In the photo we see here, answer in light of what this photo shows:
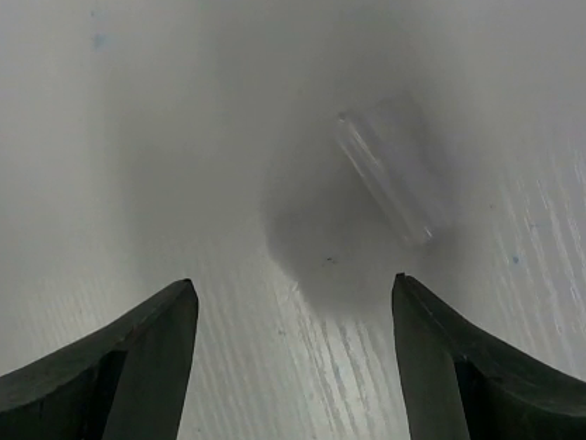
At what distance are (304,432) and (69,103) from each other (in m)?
0.140

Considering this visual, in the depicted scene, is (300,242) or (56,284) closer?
(300,242)

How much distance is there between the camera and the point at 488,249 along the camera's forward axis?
151mm

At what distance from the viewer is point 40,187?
21.1 centimetres

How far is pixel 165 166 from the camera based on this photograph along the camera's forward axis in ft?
0.614

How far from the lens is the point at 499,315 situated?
15.3cm

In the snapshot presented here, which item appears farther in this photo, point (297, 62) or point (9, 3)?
point (9, 3)

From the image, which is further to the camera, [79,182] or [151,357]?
[79,182]

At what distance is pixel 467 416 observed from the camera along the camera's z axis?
77mm

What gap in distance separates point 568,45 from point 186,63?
0.111 meters

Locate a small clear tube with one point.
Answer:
(394, 172)

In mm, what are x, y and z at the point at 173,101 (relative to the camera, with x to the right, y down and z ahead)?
(-39, -38, 181)

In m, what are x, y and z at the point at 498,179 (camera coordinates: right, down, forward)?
(0.055, -0.011, 0.147)

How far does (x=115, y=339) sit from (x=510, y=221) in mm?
104

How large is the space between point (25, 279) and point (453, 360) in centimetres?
18.8

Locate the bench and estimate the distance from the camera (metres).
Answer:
[72,44], 0.193 metres

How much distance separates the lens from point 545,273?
146mm

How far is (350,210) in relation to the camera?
16.5 cm

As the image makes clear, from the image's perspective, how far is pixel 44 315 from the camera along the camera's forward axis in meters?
0.222
